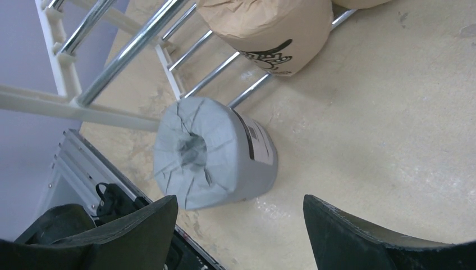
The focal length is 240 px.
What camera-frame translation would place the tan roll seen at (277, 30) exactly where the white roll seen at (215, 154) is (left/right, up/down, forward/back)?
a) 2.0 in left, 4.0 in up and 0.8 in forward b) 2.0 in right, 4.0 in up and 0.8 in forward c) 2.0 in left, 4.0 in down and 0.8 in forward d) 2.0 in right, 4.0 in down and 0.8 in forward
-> c)
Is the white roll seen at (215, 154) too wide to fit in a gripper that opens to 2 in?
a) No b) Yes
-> b)
